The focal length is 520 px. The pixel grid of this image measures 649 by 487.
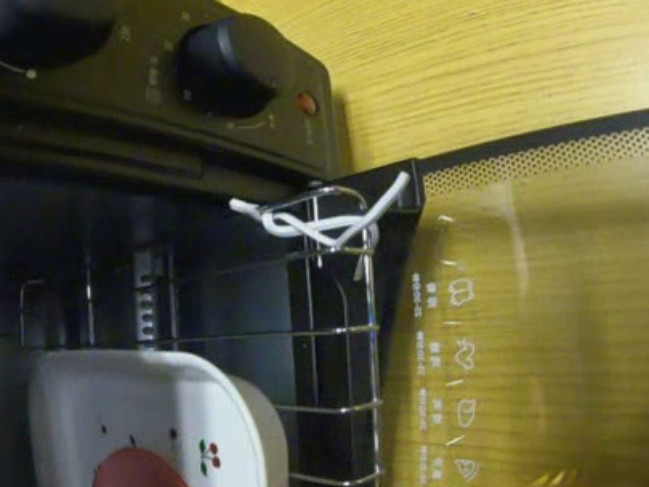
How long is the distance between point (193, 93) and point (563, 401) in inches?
6.49

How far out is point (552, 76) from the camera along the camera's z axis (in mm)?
182

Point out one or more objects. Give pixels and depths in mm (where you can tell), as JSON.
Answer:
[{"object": "toaster oven", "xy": [109, 160], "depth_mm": 127}, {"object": "wire rack", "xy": [334, 385]}, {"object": "white plate", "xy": [141, 425]}]

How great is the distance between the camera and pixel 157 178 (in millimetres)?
139

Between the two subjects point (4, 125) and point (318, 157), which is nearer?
point (4, 125)

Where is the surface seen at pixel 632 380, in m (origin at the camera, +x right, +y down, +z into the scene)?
(0.106, 0.047, 0.152)

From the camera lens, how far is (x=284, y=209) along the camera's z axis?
17.1 cm

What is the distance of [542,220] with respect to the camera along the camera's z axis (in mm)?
177

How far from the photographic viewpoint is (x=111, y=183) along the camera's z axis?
0.427ft

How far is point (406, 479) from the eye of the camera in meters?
0.18

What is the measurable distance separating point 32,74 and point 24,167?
2.6 cm

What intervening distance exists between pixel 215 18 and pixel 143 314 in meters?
0.16

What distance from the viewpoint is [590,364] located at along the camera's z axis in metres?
0.16

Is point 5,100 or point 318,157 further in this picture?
point 318,157

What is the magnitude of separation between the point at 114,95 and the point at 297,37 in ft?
0.51

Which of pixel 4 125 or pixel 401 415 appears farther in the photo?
pixel 401 415

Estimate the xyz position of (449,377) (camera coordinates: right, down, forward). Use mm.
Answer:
(47, 55, 184)

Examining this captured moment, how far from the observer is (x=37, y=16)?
0.09 m
